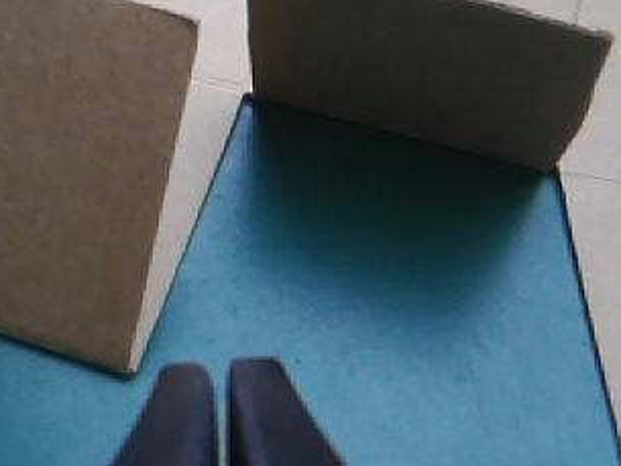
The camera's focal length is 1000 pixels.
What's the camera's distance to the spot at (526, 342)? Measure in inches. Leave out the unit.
11.7
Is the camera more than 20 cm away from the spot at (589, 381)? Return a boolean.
True
